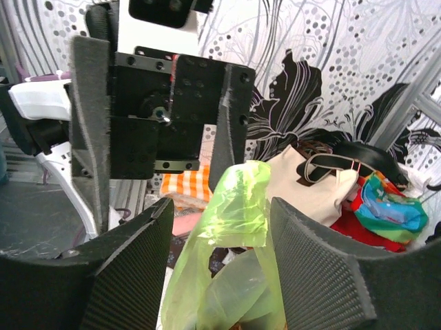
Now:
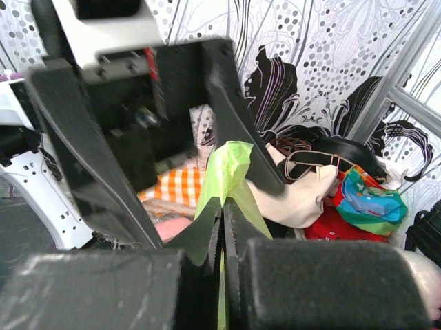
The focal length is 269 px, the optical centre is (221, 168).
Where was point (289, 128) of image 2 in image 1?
[311, 131]
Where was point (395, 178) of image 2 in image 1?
[417, 186]
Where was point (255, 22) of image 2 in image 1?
[284, 26]
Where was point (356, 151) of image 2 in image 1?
[378, 157]
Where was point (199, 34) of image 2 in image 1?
[228, 36]
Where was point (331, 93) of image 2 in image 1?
[355, 98]
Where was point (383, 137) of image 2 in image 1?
[407, 145]
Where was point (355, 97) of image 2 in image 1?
[379, 103]
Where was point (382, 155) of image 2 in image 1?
[404, 162]
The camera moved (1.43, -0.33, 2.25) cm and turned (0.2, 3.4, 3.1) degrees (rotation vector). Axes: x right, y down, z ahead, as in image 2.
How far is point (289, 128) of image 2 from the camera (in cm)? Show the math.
Same point in image 1: (311, 131)
Lens distortion: small
Without the rotation = (311, 131) rotated by (-0.2, -3.4, -3.1) degrees = (291, 128)
Shift in x = 291 - 289 = 2 px, too small to triangulate
Depth by eye ≈ 84.4 cm
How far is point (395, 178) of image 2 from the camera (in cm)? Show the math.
Same point in image 1: (417, 186)
Lens distortion: small
Without the rotation = (417, 186) rotated by (-0.2, -3.4, -3.1) degrees = (394, 176)
Shift in y = 176 - 178 = -2 px, too small to triangulate
Depth by eye ≈ 74.2 cm
